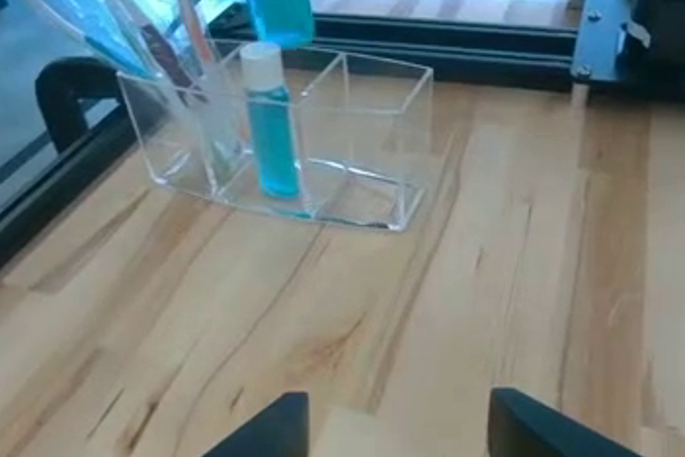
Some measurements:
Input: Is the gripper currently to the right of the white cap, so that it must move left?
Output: yes
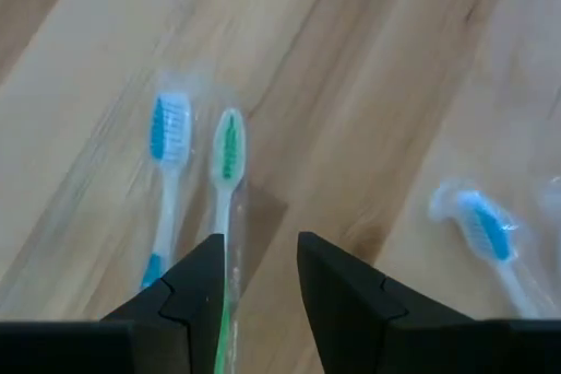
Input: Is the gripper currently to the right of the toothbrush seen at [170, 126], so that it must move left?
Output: yes
